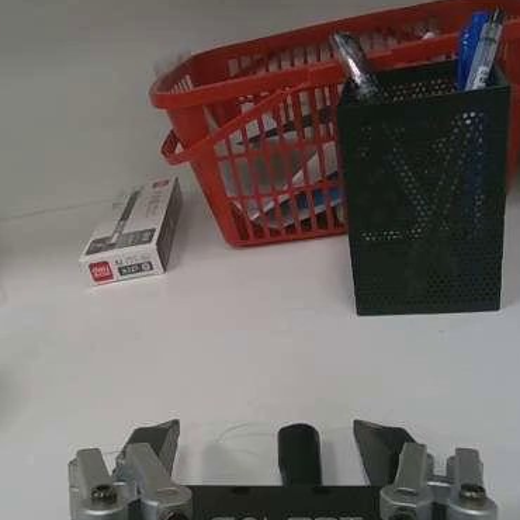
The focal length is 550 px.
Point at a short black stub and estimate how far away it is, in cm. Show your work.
Pixel: (297, 454)
Endpoints: (278, 455), (319, 455)
Span in pixels = 319 - 278 = 41 px
Real span ≈ 1.5 cm
Depth = focal length * real span / span in pixels = 550 * 1.5 / 41 = 20.1 cm
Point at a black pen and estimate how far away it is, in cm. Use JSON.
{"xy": [352, 62], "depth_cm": 28.5}
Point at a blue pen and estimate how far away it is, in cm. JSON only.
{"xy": [468, 52], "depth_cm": 26.2}
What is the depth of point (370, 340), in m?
0.279
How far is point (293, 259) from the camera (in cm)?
36.8
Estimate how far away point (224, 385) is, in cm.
27.4
